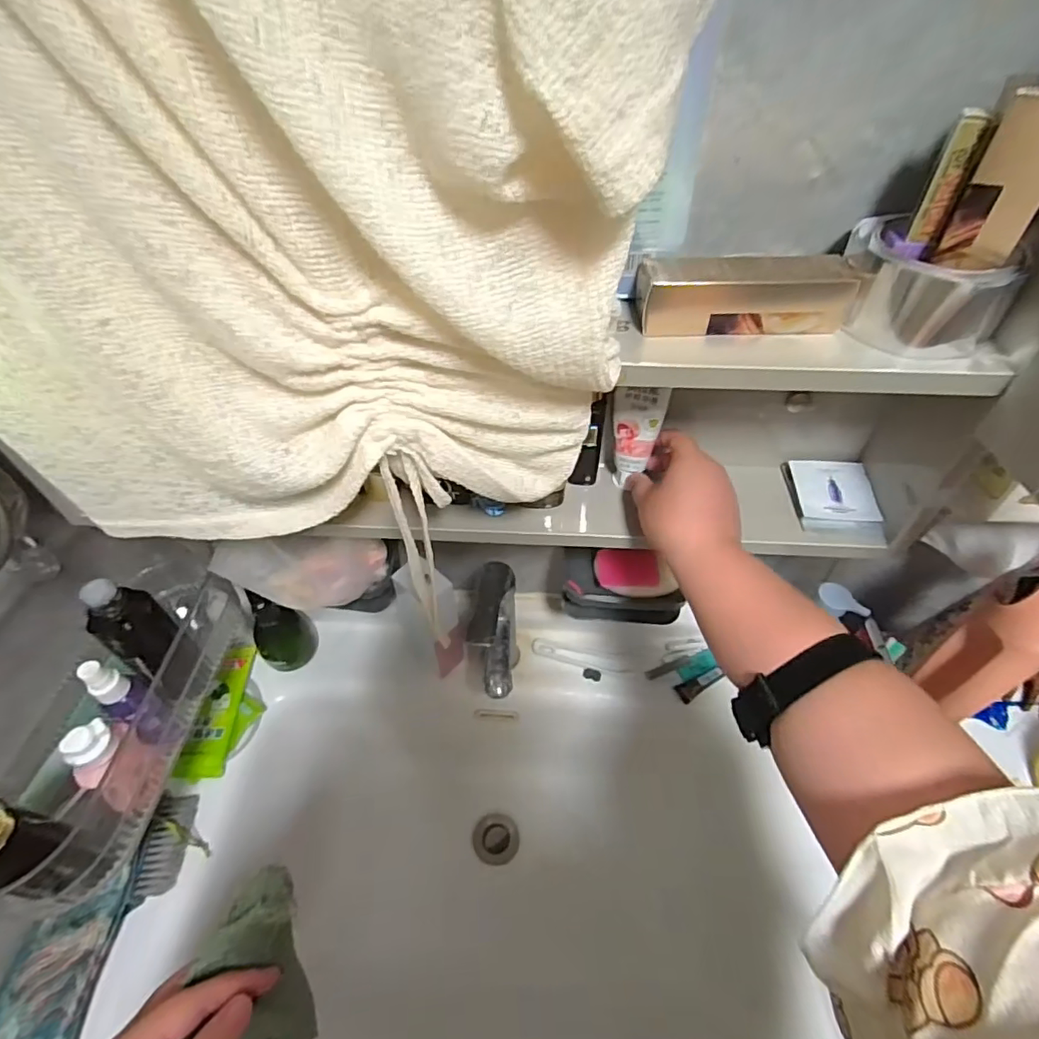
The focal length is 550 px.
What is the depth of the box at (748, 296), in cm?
35.0
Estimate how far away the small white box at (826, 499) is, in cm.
47.4
